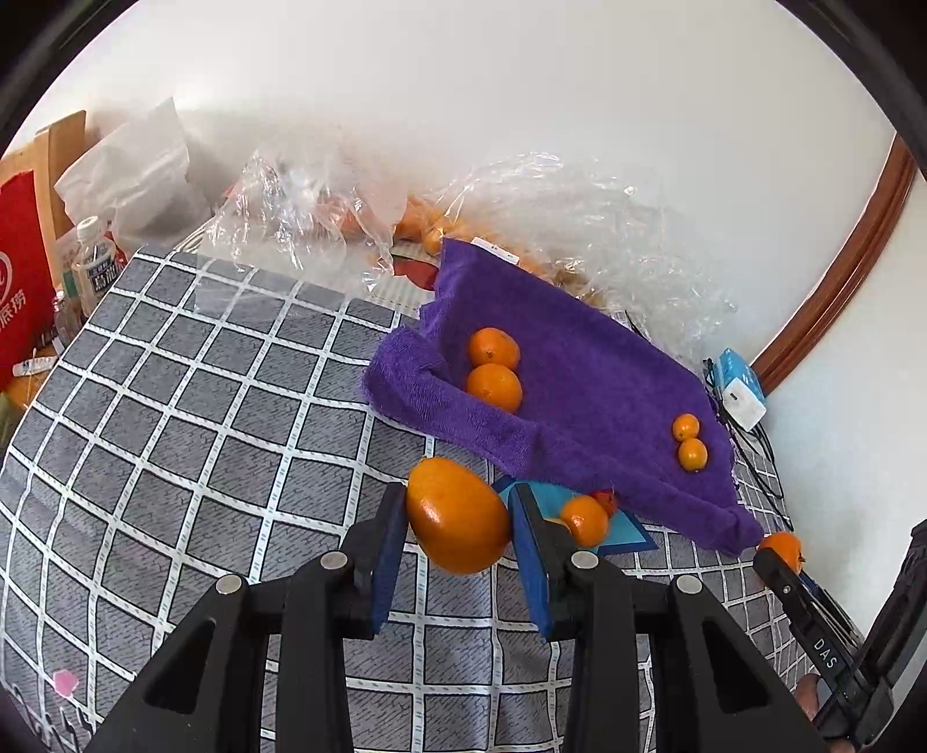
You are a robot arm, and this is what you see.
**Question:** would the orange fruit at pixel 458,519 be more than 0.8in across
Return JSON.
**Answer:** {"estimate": true}

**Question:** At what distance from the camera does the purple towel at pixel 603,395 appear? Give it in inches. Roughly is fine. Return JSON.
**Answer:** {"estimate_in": 13}

